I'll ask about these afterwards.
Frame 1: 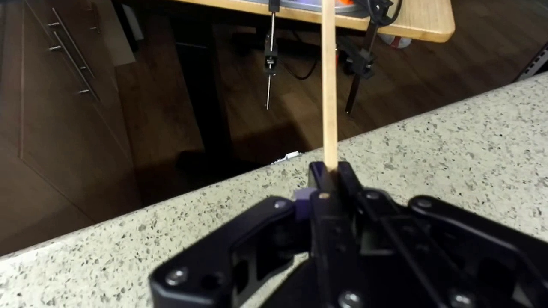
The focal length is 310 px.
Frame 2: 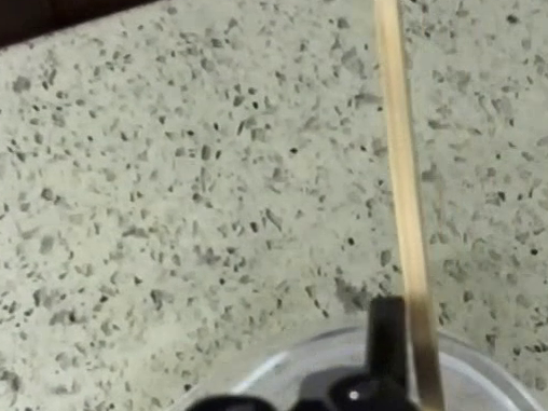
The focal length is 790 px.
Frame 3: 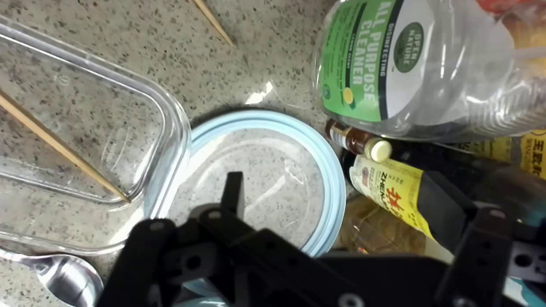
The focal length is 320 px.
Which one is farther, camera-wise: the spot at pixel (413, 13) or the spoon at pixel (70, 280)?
The spoon at pixel (70, 280).

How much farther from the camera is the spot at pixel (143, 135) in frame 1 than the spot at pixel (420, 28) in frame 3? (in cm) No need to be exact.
112 cm.

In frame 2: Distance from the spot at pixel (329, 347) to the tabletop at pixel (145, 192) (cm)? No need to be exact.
8 cm.

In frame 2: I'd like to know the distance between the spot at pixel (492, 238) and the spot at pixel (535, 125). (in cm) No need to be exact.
4 cm.

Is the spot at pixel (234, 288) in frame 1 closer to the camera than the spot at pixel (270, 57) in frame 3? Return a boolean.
True

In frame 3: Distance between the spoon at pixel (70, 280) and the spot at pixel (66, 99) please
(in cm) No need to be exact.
15 cm.

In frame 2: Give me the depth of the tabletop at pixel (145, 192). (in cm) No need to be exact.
25 cm.

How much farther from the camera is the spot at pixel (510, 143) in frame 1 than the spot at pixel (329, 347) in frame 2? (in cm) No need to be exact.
8 cm.

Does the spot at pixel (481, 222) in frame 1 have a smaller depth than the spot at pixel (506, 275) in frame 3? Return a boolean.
False

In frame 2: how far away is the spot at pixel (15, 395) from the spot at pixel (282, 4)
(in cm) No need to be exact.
15 cm.

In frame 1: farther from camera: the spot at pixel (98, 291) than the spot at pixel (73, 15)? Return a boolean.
False

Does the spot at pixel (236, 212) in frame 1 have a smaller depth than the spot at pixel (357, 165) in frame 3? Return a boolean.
True

